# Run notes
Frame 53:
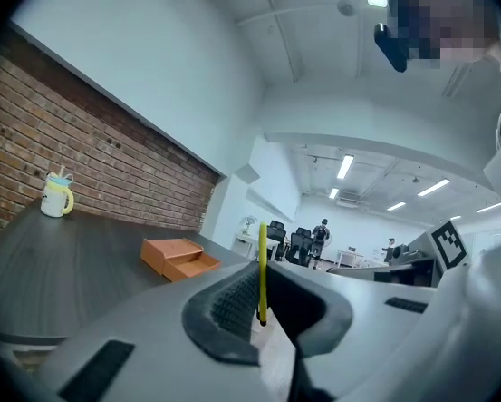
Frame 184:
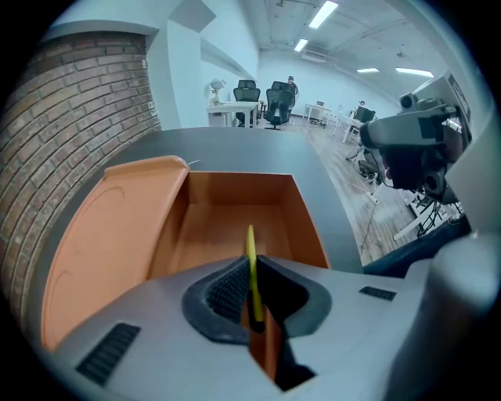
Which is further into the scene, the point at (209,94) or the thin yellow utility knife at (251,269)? the point at (209,94)
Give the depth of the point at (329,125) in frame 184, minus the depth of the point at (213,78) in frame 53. 121.0 in
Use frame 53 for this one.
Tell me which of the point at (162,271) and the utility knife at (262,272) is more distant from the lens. the point at (162,271)
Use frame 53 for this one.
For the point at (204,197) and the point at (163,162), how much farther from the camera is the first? 19.7 in
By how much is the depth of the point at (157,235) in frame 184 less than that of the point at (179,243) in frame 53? 21.2 in
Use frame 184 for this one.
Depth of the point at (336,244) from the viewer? 5.1 in
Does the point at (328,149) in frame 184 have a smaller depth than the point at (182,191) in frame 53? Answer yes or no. no
